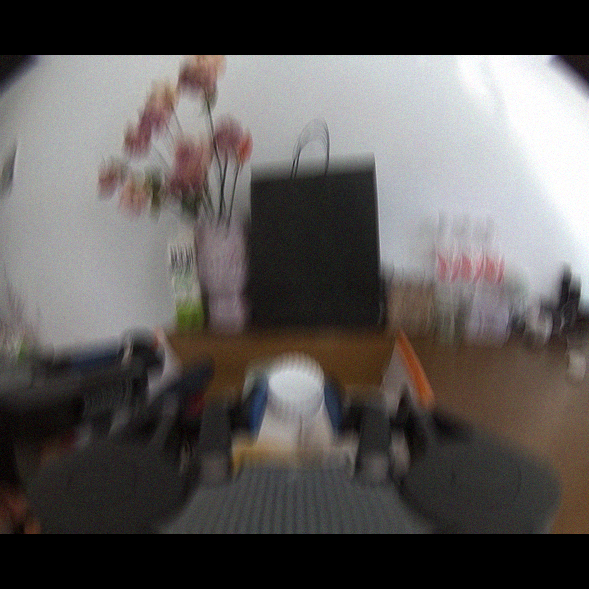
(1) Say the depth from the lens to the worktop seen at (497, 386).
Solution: Approximately 29.5 centimetres
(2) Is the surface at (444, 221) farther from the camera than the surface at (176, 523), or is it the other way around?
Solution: The surface at (444, 221)
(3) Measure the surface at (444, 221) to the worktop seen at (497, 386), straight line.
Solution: Approximately 36.8 centimetres
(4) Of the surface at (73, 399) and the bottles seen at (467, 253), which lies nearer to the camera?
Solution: The surface at (73, 399)
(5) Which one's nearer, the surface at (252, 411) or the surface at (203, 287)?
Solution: The surface at (252, 411)
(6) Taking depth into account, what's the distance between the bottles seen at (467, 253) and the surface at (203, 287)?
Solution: Approximately 58.7 centimetres
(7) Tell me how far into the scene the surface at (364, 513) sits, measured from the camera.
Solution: Approximately 4.1 centimetres
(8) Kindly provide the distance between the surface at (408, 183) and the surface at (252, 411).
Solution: Approximately 60.6 centimetres
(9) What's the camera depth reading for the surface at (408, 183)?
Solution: Approximately 51.8 centimetres
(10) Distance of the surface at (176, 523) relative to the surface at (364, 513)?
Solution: Approximately 3.5 centimetres
